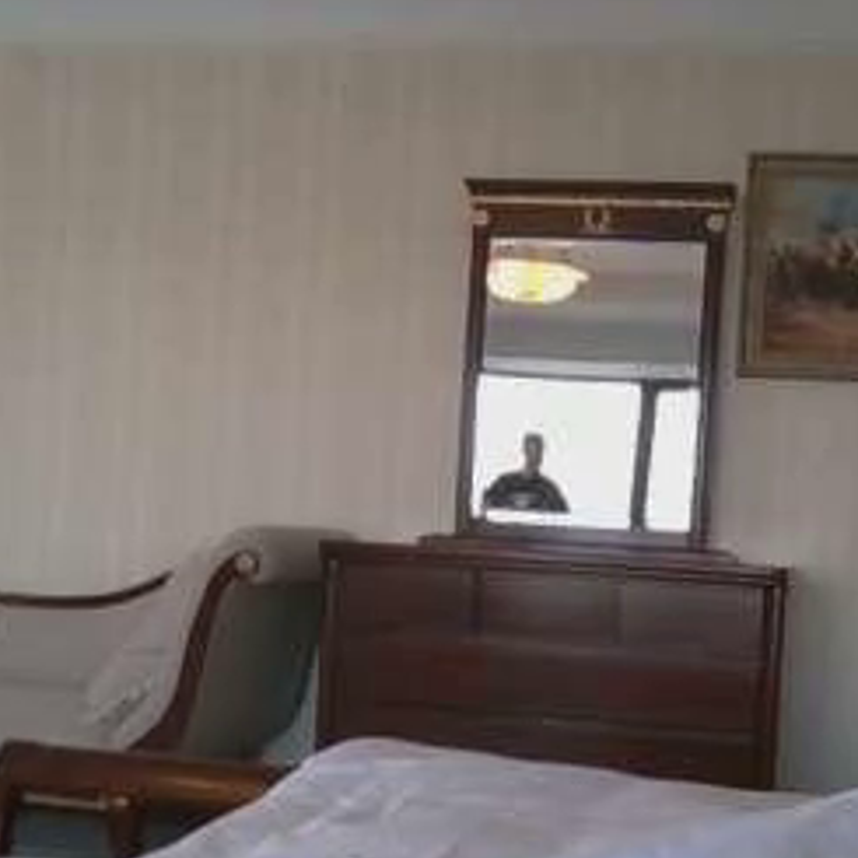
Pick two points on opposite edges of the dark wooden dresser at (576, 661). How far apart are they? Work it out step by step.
True size ≈ 111.9 cm
Opposite edges: (325, 647), (779, 674)
Size in pixels = √((779 − 325)² + (674 − 647)²) = 455 px
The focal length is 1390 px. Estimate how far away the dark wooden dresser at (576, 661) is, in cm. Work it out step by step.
Depth = focal length × true size / size in pixels = 1390 × 111.9 / 455 = 341.8 cm
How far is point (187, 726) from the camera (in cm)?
326.0
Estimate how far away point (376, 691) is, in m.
3.42
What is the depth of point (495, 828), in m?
1.45
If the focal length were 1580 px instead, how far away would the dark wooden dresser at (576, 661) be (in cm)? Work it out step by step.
Depth = focal length × true size / size in pixels = 1580 × 111.9 / 455 = 388.6 cm
